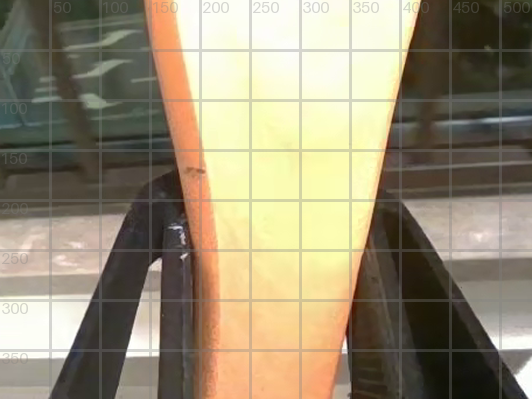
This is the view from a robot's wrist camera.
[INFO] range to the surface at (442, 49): 31.9 inches
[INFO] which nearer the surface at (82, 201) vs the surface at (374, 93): The surface at (374, 93)
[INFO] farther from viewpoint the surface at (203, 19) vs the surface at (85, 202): The surface at (85, 202)
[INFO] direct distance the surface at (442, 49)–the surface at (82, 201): 17.6 inches
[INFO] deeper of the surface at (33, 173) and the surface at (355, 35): The surface at (33, 173)
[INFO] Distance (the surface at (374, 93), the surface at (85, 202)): 32.4 inches
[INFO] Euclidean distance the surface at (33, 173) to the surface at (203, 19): 33.6 inches
